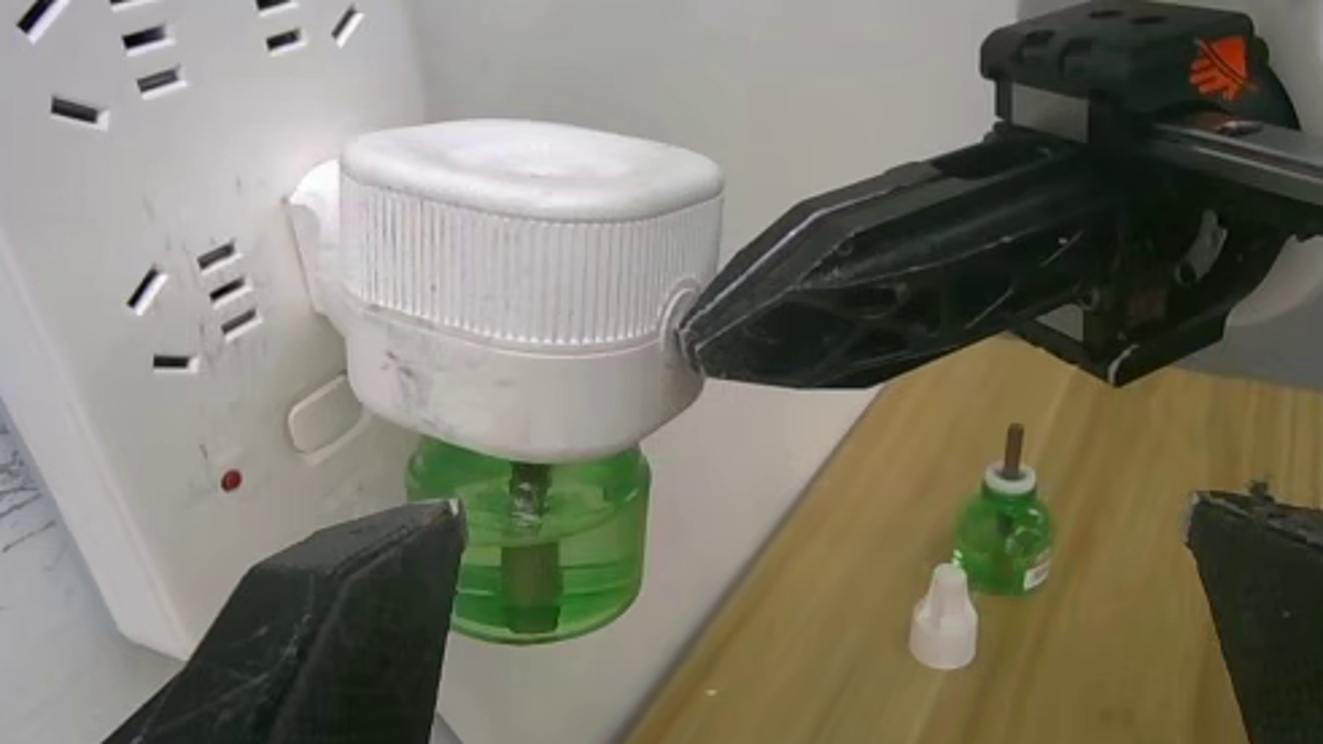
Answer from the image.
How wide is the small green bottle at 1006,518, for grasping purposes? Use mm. 35 mm.
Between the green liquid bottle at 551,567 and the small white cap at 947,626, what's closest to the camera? The green liquid bottle.
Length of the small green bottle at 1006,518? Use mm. 60 mm.
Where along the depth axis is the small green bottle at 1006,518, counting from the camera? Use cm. 44.8 cm.
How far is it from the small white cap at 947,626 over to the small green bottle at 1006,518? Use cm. 5.6 cm.
